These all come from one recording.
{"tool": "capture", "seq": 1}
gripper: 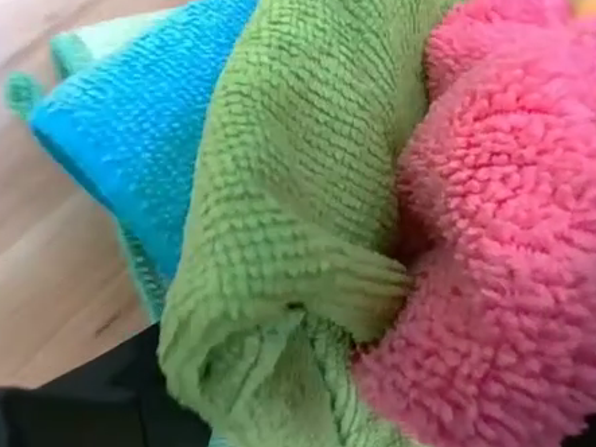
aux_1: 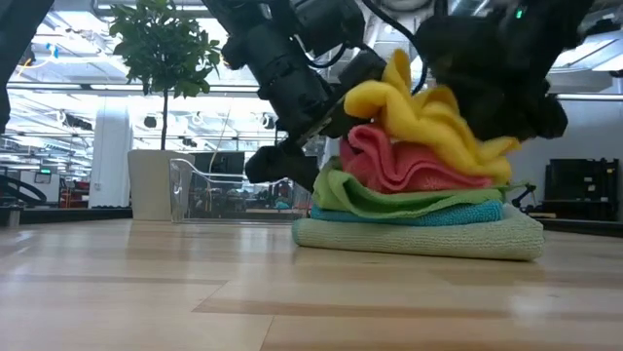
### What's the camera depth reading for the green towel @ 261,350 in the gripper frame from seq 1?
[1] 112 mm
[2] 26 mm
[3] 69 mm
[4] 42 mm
[3]

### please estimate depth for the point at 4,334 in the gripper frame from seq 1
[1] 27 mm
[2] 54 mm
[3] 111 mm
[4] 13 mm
[3]

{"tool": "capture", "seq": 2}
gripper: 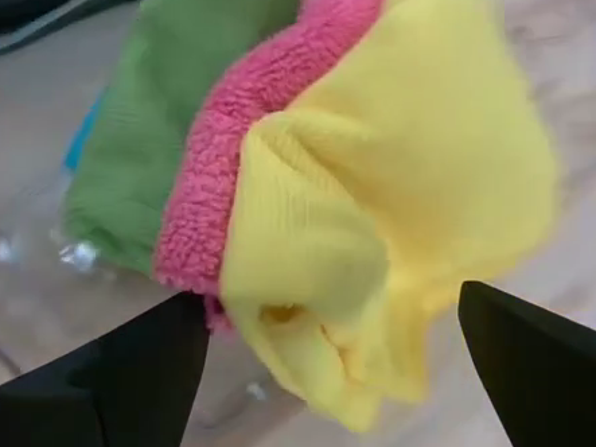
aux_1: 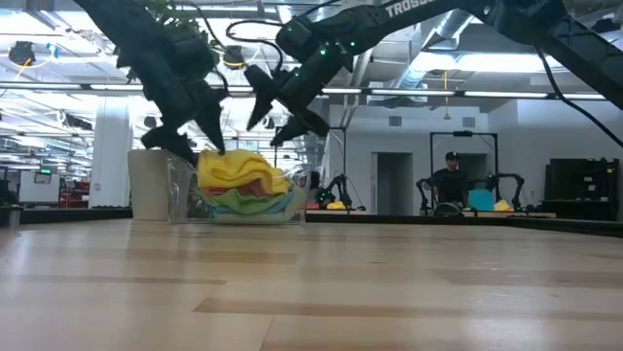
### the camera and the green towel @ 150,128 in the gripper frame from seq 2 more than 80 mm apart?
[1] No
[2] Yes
[2]

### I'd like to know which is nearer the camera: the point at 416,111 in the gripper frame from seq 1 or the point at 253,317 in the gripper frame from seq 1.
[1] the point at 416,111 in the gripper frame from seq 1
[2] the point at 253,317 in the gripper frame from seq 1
[2]

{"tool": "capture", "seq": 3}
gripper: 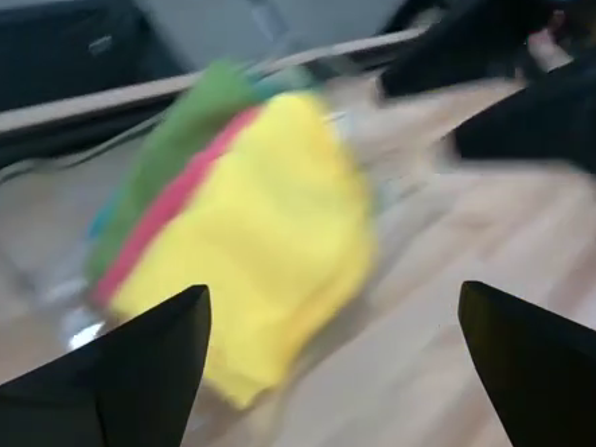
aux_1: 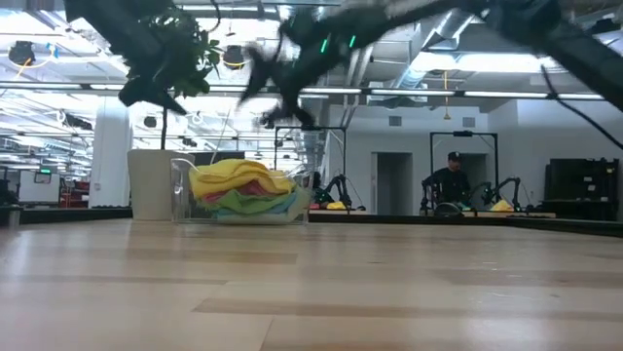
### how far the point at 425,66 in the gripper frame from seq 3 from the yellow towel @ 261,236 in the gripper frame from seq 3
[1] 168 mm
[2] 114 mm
[2]

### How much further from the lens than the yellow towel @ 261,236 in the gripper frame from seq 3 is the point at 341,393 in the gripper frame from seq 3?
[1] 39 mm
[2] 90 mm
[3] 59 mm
[2]

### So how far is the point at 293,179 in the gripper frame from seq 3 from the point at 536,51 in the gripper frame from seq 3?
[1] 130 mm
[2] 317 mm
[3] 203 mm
[1]

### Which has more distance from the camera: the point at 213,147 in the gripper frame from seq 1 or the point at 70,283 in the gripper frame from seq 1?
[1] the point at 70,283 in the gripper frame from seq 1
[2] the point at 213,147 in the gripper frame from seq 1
[1]

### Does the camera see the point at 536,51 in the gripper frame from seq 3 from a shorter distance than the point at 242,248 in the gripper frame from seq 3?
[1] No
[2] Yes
[2]

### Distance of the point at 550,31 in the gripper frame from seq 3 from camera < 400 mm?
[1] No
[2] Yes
[2]

